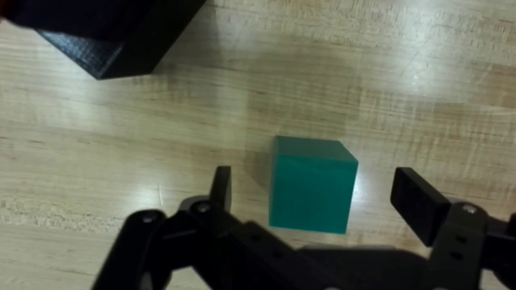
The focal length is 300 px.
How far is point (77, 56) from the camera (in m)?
0.122
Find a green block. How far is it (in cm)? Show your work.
Pixel: (314, 164)
Opposite edges: (271, 180), (353, 188)
Size in pixels = √((353 - 271)² + (188 - 180)²) = 82 px
True size ≈ 4.5 cm
Distance = focal length · true size / size in pixels = 300 · 4.5 / 82 = 16.5 cm
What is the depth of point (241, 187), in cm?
21.4
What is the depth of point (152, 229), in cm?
9.8
